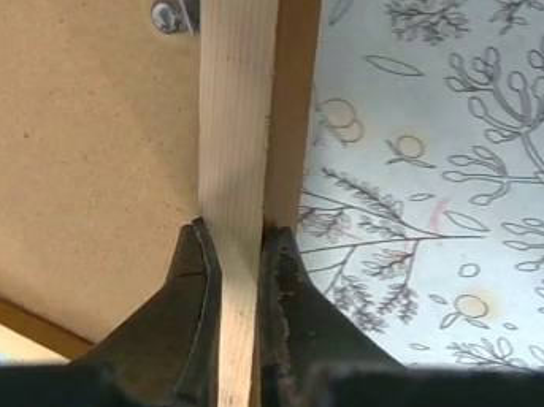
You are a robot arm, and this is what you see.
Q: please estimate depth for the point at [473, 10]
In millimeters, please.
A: Close to 147mm.
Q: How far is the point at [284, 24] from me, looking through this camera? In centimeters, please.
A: Maybe 11.5cm.
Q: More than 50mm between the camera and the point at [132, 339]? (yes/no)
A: yes
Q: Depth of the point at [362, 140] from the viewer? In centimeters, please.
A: That's 18.1cm.
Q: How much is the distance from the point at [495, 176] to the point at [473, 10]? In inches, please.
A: I get 1.7in.
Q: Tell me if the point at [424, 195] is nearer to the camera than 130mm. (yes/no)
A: no
